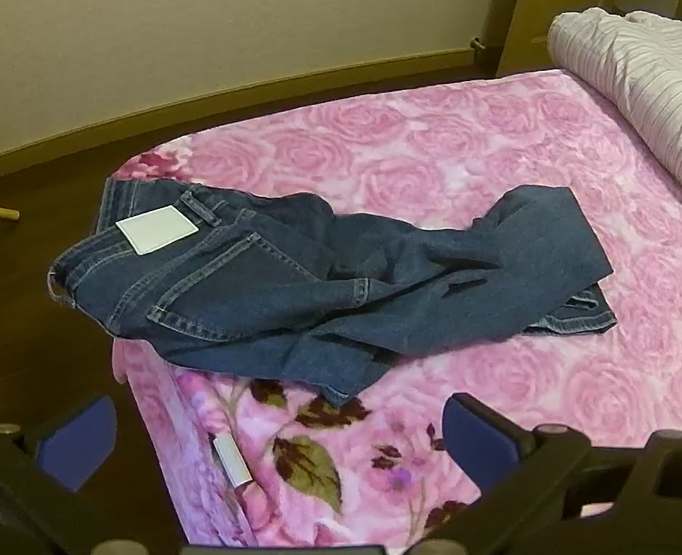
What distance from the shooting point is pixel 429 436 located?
1.607ft

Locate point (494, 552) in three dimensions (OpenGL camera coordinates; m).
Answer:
(0.021, -0.037, -0.065)

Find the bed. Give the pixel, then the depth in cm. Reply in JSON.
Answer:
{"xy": [656, 255], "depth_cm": 71.3}

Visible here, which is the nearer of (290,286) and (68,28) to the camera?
(290,286)

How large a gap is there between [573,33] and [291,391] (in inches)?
35.81

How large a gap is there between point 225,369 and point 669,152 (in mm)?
819

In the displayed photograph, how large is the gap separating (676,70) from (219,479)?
1055mm

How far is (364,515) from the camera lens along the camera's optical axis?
431mm

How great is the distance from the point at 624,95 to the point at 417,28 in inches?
52.31

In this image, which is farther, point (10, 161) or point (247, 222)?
point (10, 161)

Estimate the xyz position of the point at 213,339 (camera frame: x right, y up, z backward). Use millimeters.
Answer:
(-117, -58, -492)

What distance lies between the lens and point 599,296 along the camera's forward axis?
629 millimetres

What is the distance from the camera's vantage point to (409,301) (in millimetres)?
545

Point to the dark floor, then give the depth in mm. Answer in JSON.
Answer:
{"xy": [14, 269], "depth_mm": 1354}

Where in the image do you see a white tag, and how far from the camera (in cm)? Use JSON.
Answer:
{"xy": [156, 229], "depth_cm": 57.8}

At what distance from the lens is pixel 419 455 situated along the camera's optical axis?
1.557 feet

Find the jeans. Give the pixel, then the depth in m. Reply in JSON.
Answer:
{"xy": [291, 291], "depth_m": 0.520}

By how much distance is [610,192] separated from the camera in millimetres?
781

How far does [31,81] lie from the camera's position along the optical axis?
144.4 centimetres

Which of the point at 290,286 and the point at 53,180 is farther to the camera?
the point at 53,180

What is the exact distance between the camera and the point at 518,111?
0.84m
